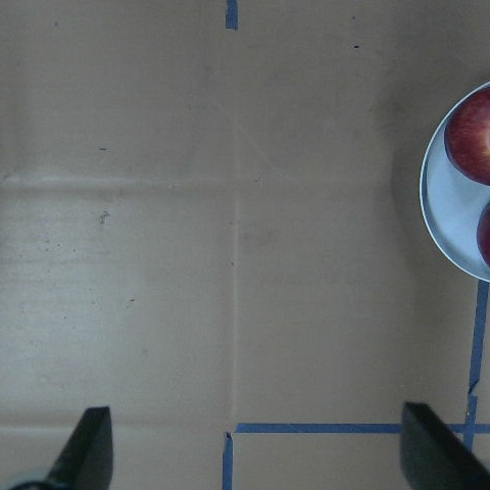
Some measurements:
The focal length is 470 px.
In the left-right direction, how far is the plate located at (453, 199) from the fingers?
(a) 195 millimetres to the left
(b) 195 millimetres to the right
b
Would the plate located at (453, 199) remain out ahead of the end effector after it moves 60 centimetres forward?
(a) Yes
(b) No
b
